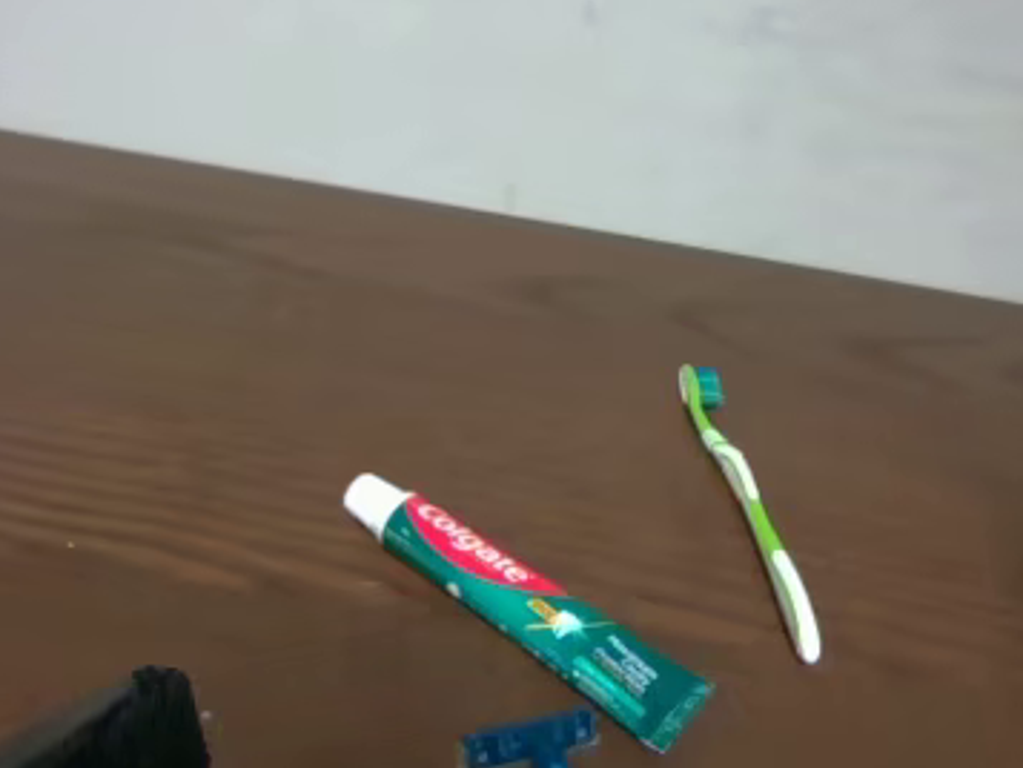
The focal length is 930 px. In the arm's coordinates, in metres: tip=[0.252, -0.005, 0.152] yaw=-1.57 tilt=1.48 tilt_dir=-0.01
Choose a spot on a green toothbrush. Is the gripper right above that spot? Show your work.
Green toothbrush: at (700, 382)
Where the gripper would land: below the picture
Gap right in the picture: about 0.066 m
Gap up in the picture: about 0.322 m
Picture right, in the arm's axes = (cos(yaw), sin(yaw)) = (cos(-1.57), sin(-1.57)) = (0.001, -1.000)
Picture up, in the arm's axes = (-sin(yaw), cos(yaw)) = (1.000, 0.001)
Move = gap right * picture right + gap up * picture up = 0.066 * (0.001, -1.000) + 0.322 * (1.000, 0.001) = (0.322, -0.066) m
Goal = tip + move = (0.252, -0.005) + (0.322, -0.066) = (0.574, -0.071) m
Distance to move = sqrt(0.322^2 + (-0.066)^2) = 0.329 m
Lined up (within 0.02 m)? 0.329 >= 0.02, so no
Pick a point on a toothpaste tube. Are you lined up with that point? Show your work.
Toothpaste tube: at (649, 692)
Where the gripper would land: below the picture
Gap right in the picture: about 0.038 m
Gap up in the picture: about 0.134 m
Picture right, in the arm's axes = (cos(yaw), sin(yaw)) = (cos(-1.57), sin(-1.57)) = (0.001, -1.000)
Picture up, in the arm's axes = (-sin(yaw), cos(yaw)) = (1.000, 0.001)
Move = gap right * picture right + gap up * picture up = 0.038 * (0.001, -1.000) + 0.134 * (1.000, 0.001) = (0.134, -0.038) m
Goal = tip + move = (0.252, -0.005) + (0.134, -0.038) = (0.386, -0.043) m
Distance to move = sqrt(0.134^2 + (-0.038)^2) = 0.139 m
Lined up (within 0.02 m)? 0.139 >= 0.02, so no
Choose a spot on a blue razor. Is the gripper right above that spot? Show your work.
Blue razor: at (534, 740)
Where the gripper would land: below the picture
Gap right in the picture: about 0.005 m
Gap up in the picture: about 0.118 m
Picture right, in the arm's axes = (cos(yaw), sin(yaw)) = (cos(-1.57), sin(-1.57)) = (0.001, -1.000)
Picture up, in the arm's axes = (-sin(yaw), cos(yaw)) = (1.000, 0.001)
Move = gap right * picture right + gap up * picture up = 0.005 * (0.001, -1.000) + 0.118 * (1.000, 0.001) = (0.118, -0.005) m
Goal = tip + move = (0.252, -0.005) + (0.118, -0.005) = (0.370, -0.010) m
Distance to move = sqrt(0.118^2 + (-0.005)^2) = 0.118 m
Lined up (within 0.02 m)? 0.118 >= 0.02, so no
